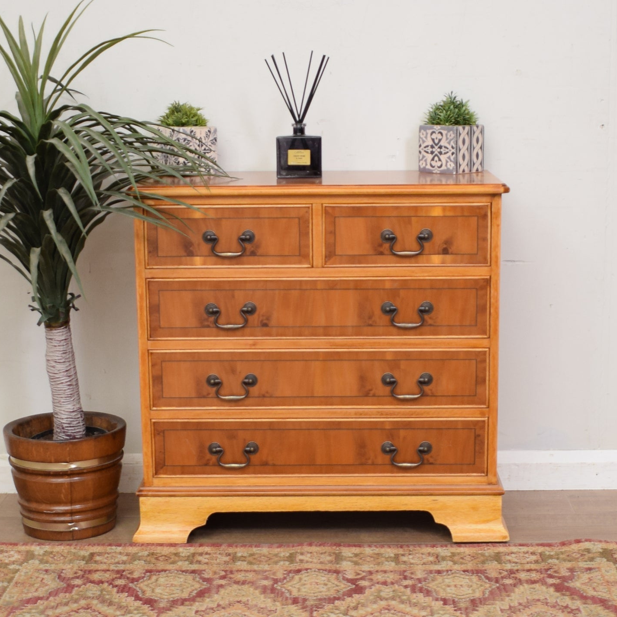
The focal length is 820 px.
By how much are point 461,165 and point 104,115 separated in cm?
101

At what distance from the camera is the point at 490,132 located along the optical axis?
2545 millimetres

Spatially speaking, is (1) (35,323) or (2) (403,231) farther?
(1) (35,323)

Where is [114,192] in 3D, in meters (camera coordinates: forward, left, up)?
(2.13, 0.50, 0.30)

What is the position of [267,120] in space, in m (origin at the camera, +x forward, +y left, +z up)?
(2.57, 0.13, 0.59)

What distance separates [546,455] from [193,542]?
3.88 feet

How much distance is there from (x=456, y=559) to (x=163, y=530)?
2.64ft

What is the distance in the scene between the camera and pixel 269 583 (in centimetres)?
205

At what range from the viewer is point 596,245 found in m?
2.59

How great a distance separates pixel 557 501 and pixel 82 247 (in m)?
1.64

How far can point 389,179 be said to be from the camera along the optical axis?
2286 millimetres

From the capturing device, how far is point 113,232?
2607 mm

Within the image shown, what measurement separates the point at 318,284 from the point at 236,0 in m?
0.97

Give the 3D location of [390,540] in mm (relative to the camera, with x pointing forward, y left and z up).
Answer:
(2318, -232, -656)

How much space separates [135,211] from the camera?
6.99ft

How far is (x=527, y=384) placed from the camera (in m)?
2.67

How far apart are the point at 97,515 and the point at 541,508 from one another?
134 cm

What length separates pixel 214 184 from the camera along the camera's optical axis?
217cm

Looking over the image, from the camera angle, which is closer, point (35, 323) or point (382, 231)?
point (382, 231)

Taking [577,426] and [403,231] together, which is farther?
[577,426]

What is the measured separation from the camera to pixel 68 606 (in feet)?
6.43
